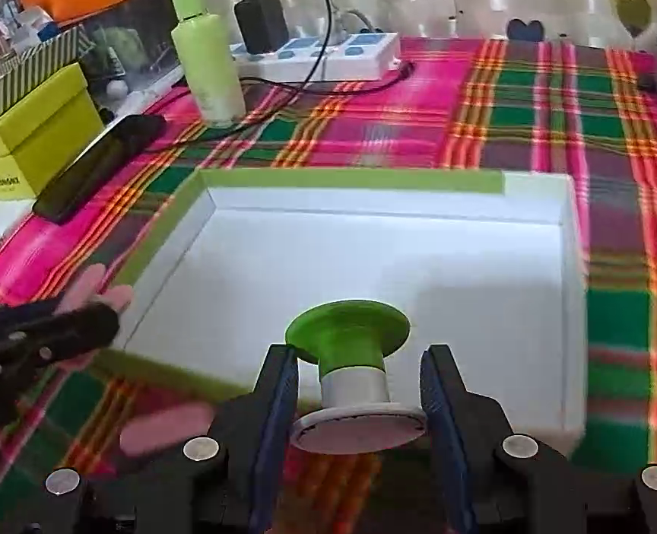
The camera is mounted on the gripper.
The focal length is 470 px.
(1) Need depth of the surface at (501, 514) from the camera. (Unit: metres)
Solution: That's 0.066 metres.
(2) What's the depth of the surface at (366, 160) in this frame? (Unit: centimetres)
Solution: The surface at (366, 160) sits about 33.5 centimetres away.
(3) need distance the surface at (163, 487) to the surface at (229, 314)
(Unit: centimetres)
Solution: Roughly 19.5 centimetres in a straight line.
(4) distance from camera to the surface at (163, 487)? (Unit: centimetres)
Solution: That's 6.9 centimetres.
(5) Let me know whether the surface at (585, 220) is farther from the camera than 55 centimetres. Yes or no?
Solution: no
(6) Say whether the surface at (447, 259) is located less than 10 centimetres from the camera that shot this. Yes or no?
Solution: no
